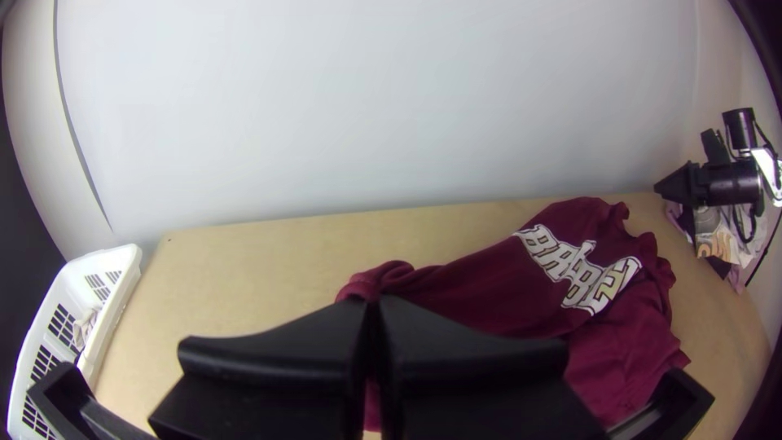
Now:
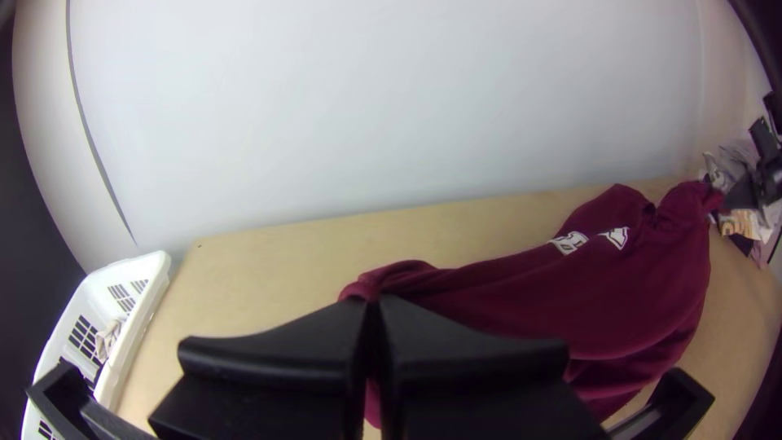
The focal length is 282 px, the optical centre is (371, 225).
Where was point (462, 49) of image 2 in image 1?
[437, 52]
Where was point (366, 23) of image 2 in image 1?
[341, 23]
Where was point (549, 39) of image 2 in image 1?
[530, 46]
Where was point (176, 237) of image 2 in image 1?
[151, 229]
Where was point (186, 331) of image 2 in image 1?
[157, 323]
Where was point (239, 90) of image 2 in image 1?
[214, 85]
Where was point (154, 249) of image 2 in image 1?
[128, 241]
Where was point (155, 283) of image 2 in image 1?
[128, 275]
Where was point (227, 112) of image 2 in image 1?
[202, 107]
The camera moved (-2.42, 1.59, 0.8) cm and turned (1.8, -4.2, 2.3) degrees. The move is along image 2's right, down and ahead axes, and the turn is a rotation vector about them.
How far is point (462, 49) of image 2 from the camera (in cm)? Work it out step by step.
Same point in image 1: (437, 52)
Lens distortion: too large to triangulate
Depth by eye ~ 38.0 cm
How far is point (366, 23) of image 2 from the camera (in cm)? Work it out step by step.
Same point in image 1: (341, 23)
Lens distortion: too large to triangulate
Depth by eye ~ 36.0 cm
